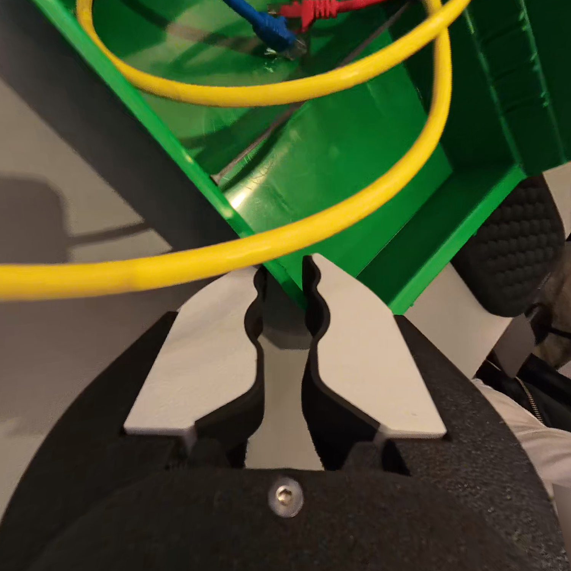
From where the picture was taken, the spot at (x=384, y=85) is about 22.5 cm away.
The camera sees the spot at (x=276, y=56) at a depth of 19.0 cm.
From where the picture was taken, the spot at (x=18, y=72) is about 14.9 cm away.
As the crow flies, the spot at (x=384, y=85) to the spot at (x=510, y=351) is 54.9 cm.
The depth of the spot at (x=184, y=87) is 11.4 cm.
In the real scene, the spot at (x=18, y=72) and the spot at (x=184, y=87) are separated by 10.2 cm, point to point.
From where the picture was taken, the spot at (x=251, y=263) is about 7.0 cm away.
